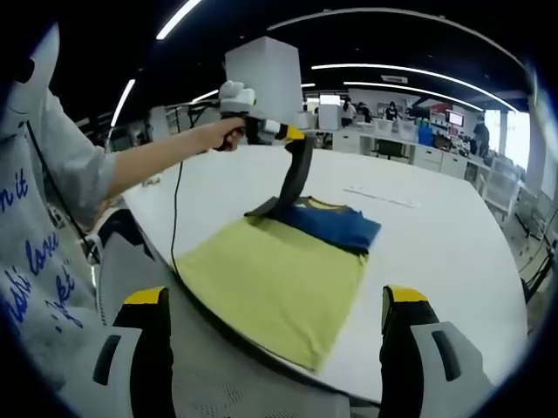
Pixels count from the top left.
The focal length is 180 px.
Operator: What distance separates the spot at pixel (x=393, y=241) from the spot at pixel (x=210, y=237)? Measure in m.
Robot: 0.457
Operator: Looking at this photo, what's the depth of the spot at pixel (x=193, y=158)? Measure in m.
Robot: 1.457
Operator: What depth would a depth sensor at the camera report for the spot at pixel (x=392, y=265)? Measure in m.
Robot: 0.312
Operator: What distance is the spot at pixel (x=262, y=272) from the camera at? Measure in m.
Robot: 0.342
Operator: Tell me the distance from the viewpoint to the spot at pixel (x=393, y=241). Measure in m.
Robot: 0.372
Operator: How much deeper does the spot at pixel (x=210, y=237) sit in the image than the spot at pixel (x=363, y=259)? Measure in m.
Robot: 0.114
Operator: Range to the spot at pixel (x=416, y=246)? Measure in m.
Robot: 0.340
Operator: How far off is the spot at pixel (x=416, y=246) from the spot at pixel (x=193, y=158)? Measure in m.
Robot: 1.628
